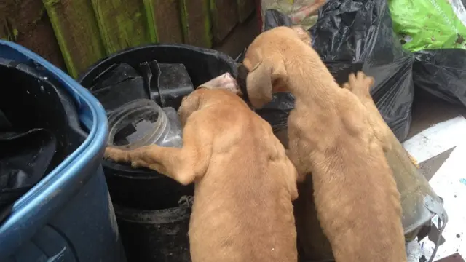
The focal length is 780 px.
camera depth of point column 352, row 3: 152 cm
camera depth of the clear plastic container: 131 cm
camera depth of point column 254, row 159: 116 cm
